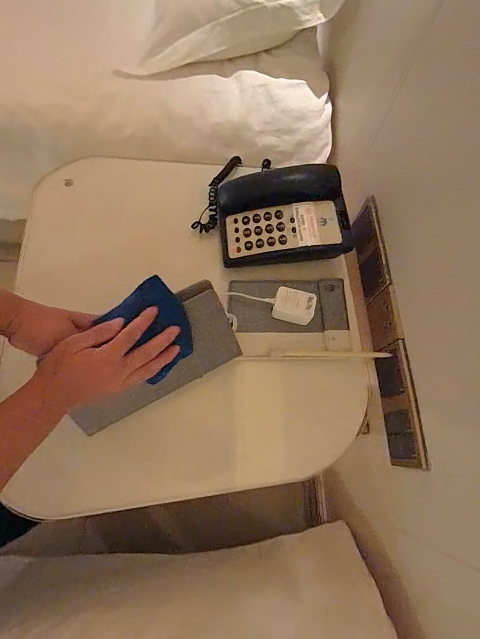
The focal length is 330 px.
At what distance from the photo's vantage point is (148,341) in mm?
381

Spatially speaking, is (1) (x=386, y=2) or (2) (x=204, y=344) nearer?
(2) (x=204, y=344)

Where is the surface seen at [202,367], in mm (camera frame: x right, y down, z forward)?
(-52, 66, 461)

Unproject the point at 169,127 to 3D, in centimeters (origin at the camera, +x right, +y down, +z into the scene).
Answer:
(-14.7, -40.0, 69.7)

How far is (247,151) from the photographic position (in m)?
0.73

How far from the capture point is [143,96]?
694 mm

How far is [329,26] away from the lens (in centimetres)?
68.4

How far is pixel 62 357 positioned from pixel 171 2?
5.767 feet

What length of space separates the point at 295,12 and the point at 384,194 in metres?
0.42

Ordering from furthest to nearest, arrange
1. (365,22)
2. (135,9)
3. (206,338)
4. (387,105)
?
(135,9), (387,105), (365,22), (206,338)

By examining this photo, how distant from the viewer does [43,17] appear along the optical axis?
150.1cm

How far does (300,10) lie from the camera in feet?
2.07

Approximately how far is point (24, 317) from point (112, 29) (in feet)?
5.79

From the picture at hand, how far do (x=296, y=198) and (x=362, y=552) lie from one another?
2.090 ft

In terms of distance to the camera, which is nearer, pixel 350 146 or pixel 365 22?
pixel 365 22

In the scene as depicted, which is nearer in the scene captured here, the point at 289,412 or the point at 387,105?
the point at 289,412

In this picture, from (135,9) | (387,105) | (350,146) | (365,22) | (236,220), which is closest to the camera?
(236,220)

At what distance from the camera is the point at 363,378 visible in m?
0.48

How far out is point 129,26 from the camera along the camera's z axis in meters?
1.48

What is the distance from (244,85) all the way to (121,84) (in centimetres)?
25.8

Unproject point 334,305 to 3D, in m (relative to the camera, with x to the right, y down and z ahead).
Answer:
(0.148, -0.022, 0.525)

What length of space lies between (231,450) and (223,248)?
313mm

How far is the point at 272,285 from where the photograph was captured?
53.3cm
